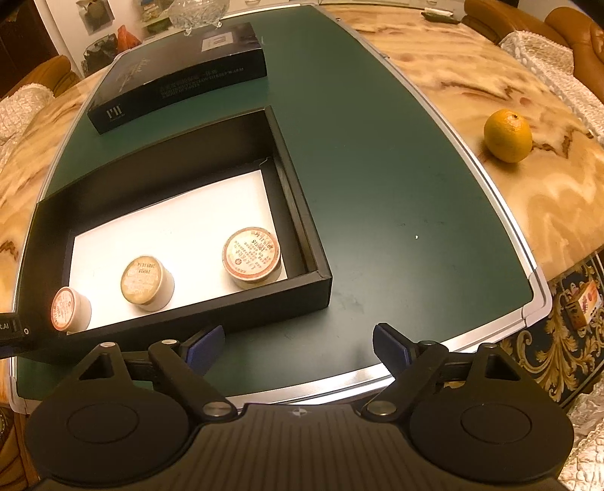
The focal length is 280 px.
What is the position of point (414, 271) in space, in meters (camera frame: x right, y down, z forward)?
(0.088, 0.008, 0.204)

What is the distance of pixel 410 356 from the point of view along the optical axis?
9.0 cm

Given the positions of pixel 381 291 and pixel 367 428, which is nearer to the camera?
pixel 367 428

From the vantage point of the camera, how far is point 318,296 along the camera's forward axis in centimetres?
15.9

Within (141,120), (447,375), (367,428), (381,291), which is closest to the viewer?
(367,428)

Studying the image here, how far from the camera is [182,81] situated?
0.304m

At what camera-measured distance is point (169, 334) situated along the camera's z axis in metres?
0.155

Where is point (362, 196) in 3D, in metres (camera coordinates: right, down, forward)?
(0.055, -0.055, 0.235)

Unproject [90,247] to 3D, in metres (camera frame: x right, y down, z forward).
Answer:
(-0.215, -0.013, 0.232)

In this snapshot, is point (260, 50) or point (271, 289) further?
point (260, 50)

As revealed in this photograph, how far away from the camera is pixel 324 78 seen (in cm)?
32.3

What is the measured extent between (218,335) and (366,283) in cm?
12.2

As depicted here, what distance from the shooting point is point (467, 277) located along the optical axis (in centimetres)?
19.8

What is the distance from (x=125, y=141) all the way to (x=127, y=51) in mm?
544

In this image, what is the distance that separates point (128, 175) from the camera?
233mm

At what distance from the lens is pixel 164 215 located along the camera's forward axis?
240 millimetres

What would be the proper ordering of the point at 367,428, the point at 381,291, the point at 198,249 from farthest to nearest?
1. the point at 198,249
2. the point at 381,291
3. the point at 367,428

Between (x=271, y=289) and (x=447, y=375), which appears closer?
(x=447, y=375)

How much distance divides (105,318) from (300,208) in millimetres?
191

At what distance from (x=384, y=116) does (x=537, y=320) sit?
10.32 inches

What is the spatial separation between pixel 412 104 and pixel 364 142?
0.107 metres

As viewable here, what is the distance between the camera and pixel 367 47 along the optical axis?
1.202 ft

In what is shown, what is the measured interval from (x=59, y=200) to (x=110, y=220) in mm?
74
